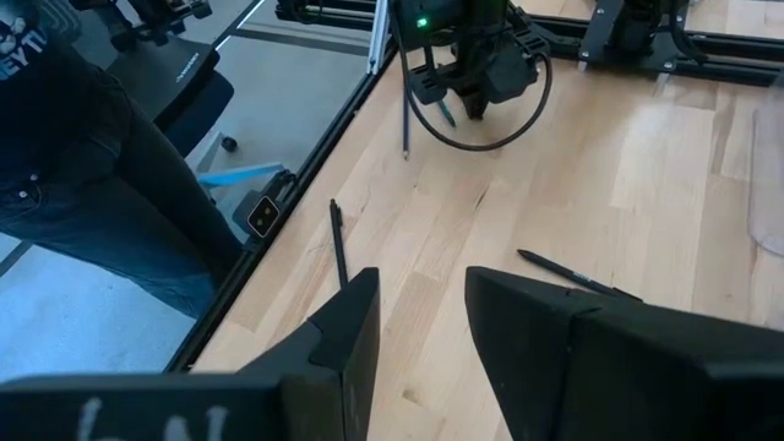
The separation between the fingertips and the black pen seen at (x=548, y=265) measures 372 mm.
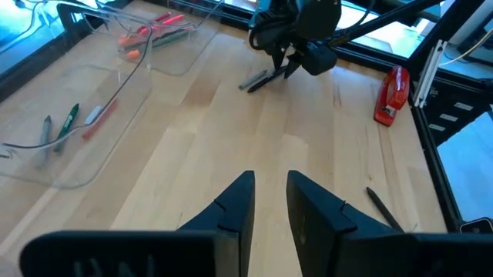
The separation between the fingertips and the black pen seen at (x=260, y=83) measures 425 mm.
